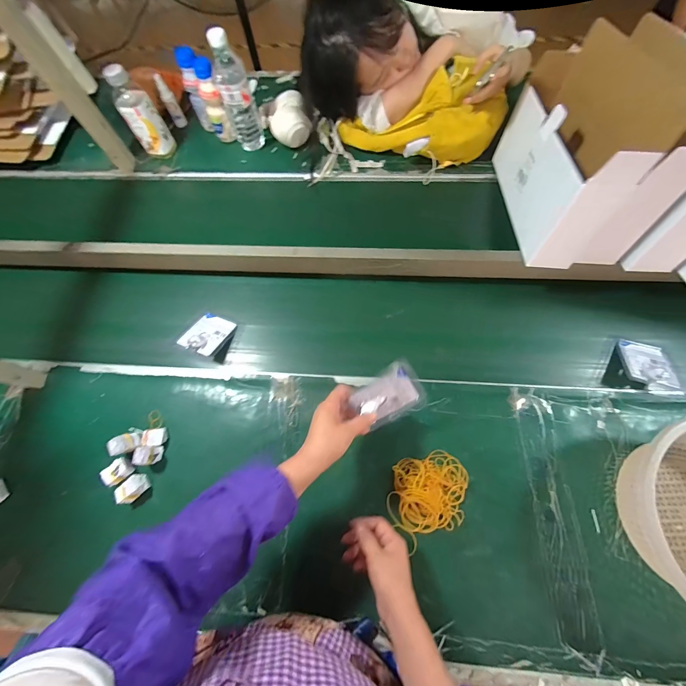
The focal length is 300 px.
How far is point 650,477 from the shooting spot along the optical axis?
0.404 metres

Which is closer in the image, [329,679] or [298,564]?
[329,679]

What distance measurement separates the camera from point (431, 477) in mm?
487

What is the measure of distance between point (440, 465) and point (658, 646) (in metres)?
0.361

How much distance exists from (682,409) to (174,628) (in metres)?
0.797

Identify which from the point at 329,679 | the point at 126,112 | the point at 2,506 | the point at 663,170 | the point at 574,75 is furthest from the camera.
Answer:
the point at 126,112

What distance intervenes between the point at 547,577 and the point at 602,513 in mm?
135

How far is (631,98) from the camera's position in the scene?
53.2 centimetres

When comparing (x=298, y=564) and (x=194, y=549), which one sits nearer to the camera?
(x=194, y=549)

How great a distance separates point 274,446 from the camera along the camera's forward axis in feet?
1.758

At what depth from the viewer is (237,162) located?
2.663 ft

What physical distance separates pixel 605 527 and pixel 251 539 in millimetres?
537

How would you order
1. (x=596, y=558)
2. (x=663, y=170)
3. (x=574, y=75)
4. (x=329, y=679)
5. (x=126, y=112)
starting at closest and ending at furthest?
1. (x=329, y=679)
2. (x=663, y=170)
3. (x=596, y=558)
4. (x=574, y=75)
5. (x=126, y=112)

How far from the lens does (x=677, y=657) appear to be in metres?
0.415

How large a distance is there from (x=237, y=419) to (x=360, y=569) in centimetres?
31.4

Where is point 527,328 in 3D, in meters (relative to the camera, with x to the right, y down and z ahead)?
(0.367, -0.030, 0.598)

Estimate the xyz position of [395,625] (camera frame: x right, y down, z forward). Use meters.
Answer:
(0.064, 0.344, 0.366)

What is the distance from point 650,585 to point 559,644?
0.536 ft

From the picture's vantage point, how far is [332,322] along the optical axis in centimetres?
67.0

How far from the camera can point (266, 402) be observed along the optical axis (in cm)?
56.8

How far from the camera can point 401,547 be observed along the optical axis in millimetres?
433

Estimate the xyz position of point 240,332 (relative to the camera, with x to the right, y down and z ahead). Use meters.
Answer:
(-0.214, -0.022, 0.629)
